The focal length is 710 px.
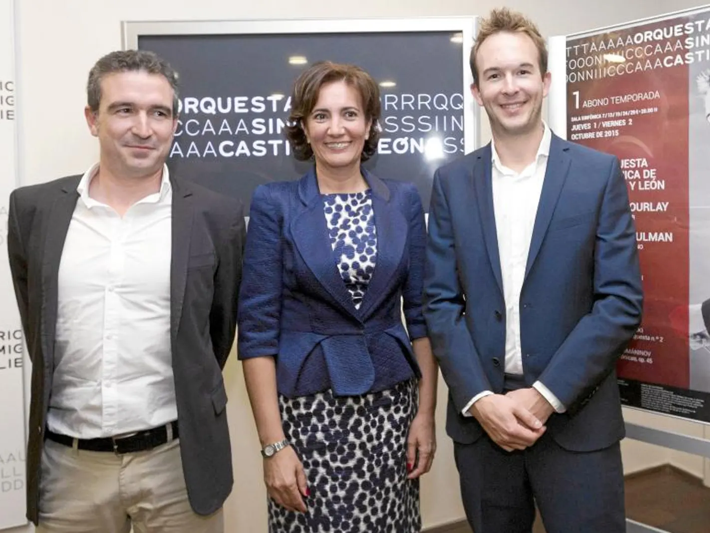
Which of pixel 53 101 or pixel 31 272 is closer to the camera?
pixel 31 272

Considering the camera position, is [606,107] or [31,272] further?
[606,107]

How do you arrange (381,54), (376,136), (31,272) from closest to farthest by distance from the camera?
(31,272)
(376,136)
(381,54)

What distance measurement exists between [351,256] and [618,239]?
0.67 metres

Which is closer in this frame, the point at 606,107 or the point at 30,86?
the point at 606,107

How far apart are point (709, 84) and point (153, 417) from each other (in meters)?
1.69

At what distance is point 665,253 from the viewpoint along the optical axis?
2028 mm

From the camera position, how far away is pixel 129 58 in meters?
1.76

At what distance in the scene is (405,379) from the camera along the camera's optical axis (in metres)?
1.90

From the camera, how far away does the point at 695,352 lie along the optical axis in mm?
1968

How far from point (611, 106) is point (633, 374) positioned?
809 mm

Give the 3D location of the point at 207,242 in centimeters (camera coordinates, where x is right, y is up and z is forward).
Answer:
(-37, 6, 179)

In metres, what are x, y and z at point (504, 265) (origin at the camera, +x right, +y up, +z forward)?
(0.38, 0.00, 1.79)

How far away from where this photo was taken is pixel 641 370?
2.10 metres

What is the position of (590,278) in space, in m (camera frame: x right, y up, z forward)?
(0.59, -0.03, 1.76)

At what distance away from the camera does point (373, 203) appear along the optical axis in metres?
1.94

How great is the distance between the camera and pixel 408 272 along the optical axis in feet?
6.49

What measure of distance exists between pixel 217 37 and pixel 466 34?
847mm

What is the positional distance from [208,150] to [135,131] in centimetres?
76

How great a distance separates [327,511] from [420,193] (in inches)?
46.9

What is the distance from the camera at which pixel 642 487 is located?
395cm

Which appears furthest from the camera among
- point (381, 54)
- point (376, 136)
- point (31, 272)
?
point (381, 54)

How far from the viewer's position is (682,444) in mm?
1969
